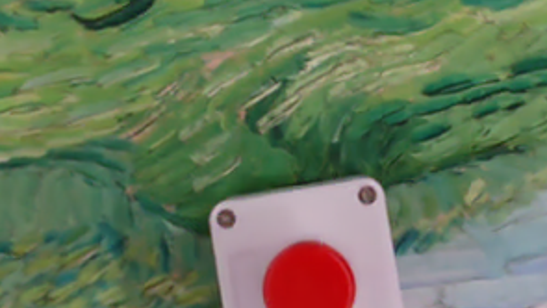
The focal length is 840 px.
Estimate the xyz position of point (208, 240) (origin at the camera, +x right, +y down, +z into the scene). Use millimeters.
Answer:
(-31, 42, 411)

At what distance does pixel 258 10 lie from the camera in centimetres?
41.0

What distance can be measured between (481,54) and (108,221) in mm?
199

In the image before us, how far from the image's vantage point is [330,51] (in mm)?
409

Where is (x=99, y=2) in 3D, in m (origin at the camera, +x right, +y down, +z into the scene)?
(-0.085, -0.074, 0.413)

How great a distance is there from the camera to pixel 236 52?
1.347 ft

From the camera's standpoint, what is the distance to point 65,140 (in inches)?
16.28

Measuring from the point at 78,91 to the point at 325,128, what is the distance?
12.1cm

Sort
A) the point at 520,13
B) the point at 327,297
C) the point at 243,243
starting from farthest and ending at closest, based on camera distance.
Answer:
the point at 520,13 → the point at 243,243 → the point at 327,297

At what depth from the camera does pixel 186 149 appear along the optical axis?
41.2cm

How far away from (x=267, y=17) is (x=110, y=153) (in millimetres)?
101

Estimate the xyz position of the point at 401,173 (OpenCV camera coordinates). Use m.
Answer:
(0.063, 0.010, 0.408)

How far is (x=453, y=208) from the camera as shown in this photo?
407mm

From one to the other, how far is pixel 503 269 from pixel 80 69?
0.748 ft

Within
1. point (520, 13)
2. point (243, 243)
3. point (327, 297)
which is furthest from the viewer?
point (520, 13)

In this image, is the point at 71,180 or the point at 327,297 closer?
the point at 327,297

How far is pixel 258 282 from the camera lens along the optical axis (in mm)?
342

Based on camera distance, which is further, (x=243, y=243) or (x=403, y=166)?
(x=403, y=166)

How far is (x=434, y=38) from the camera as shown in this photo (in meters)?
0.407

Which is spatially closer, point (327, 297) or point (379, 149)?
point (327, 297)

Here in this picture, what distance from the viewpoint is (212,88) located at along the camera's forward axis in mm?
411

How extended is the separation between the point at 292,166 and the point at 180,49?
3.10 inches

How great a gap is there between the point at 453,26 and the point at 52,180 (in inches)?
8.23
